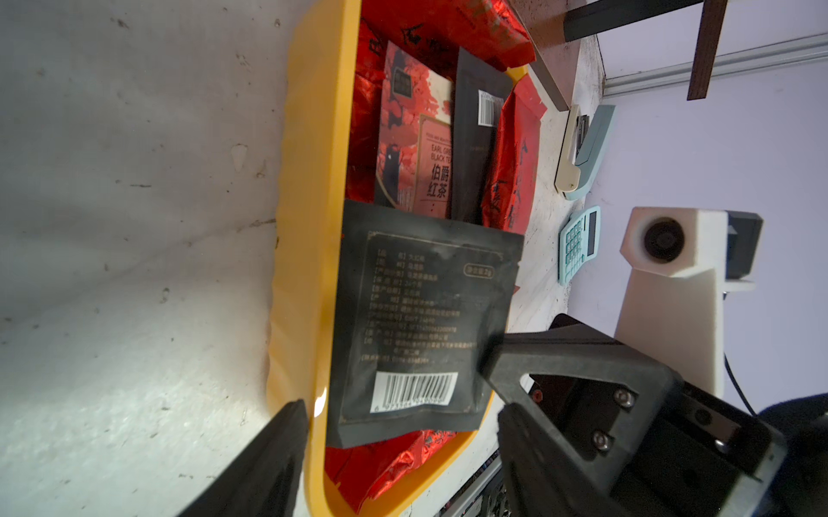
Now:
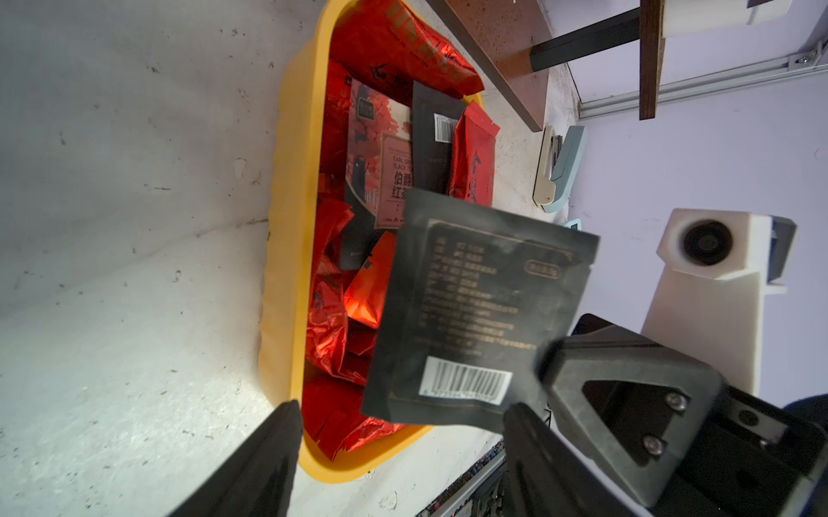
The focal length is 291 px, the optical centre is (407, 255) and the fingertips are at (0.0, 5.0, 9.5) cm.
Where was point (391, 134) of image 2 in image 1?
[430, 116]
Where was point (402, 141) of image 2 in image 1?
[441, 125]
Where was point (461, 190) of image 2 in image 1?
[507, 186]
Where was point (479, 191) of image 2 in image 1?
[523, 185]
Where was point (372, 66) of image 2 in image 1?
[404, 27]
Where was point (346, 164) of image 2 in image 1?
[376, 156]
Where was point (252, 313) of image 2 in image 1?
[258, 332]
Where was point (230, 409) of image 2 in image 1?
[234, 443]
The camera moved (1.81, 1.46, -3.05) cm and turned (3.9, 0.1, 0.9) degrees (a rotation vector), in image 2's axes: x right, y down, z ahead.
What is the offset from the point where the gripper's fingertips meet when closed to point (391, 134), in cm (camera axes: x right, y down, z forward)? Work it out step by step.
Match in image 1: (430, 116)
Lens distortion: small
Without the rotation = (430, 116) rotated by (-3.9, -0.1, -0.9) degrees = (427, 139)
Parallax in x = 427 - 391 = 36 px
Pixels from centre = 427 - 407 = 20 px
Depth = (focal length · move right - pixels from centre · move ahead) / parallax = (291 · 1.81 - 20 · (-3.05)) / 36 = (526.71 - (-61)) / 36 = 587.71 / 36 = 16.3 cm
Right of the camera ≈ -0.9 cm
Down from the camera ≈ -6.3 cm
Offset = (right, down, depth) - fingertips = (-0.9, -6.3, 16.3) - (0.0, 5.0, 9.5) = (-0.9, -11.3, 6.8) cm
Would the fingertips close on that exact spot? no
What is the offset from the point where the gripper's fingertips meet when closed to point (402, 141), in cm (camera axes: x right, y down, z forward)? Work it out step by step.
Match in image 1: (441, 125)
Lens distortion: small
Without the rotation = (441, 125) rotated by (-3.9, -0.1, -0.9) degrees = (438, 148)
Parallax in x = 438 - 402 = 36 px
Pixels from centre = 438 - 407 = 31 px
Depth = (focal length · move right - pixels from centre · move ahead) / parallax = (291 · 1.81 - 31 · (-3.05)) / 36 = (526.71 - (-94.55)) / 36 = 621.26 / 36 = 17.3 cm
Right of the camera ≈ -0.3 cm
Down from the camera ≈ -6.3 cm
Offset = (right, down, depth) - fingertips = (-0.3, -6.3, 17.3) - (0.0, 5.0, 9.5) = (-0.3, -11.3, 7.8) cm
Would the fingertips close on that exact spot? no
